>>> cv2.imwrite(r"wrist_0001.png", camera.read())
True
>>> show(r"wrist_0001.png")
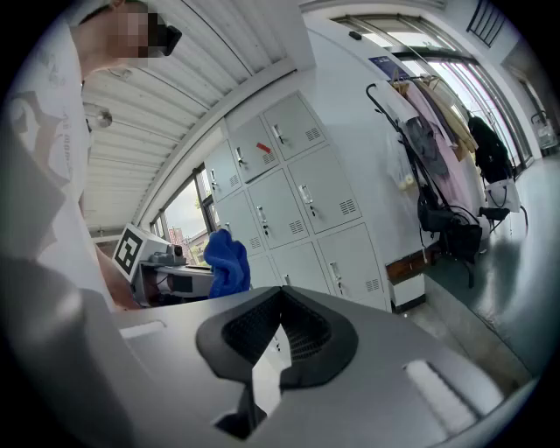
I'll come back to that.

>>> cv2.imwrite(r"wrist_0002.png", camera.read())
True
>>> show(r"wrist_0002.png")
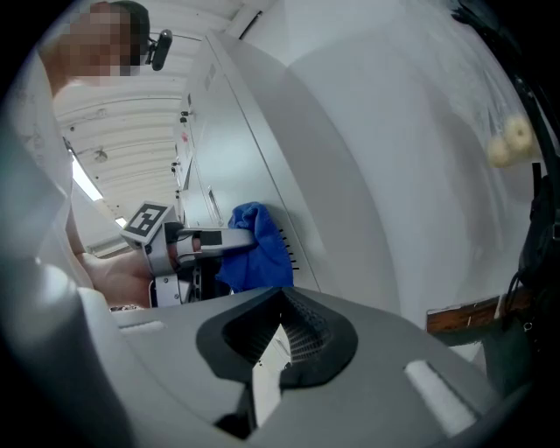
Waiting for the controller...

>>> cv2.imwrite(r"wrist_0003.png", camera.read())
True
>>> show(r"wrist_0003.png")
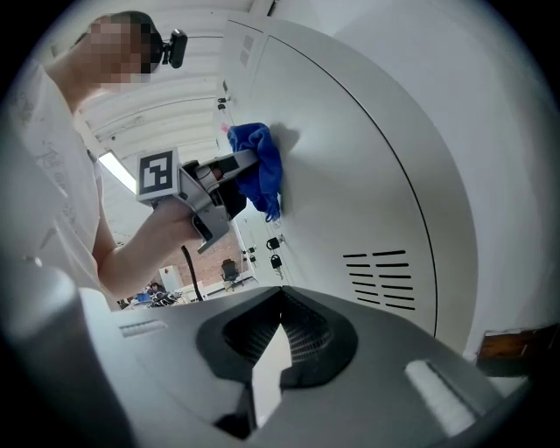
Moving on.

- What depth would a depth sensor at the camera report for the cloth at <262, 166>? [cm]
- 18.8 cm.
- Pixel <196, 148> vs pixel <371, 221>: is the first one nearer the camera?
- Nope.
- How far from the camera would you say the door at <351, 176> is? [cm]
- 9.9 cm.
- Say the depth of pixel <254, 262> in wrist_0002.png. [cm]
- 15.6 cm.
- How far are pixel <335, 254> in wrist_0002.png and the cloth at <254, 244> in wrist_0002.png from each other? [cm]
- 9.8 cm.
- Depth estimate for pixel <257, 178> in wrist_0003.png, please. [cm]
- 20.4 cm.
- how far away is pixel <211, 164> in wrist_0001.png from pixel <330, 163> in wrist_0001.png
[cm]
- 87.6 cm.
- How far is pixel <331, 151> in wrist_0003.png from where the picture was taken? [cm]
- 10.7 cm.
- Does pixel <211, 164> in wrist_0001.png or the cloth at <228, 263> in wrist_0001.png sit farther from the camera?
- Pixel <211, 164> in wrist_0001.png.
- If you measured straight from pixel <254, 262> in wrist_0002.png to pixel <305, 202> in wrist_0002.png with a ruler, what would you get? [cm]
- 9.3 cm.
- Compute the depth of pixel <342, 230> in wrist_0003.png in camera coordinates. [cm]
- 12.5 cm.
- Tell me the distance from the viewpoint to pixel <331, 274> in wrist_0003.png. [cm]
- 16.0 cm.
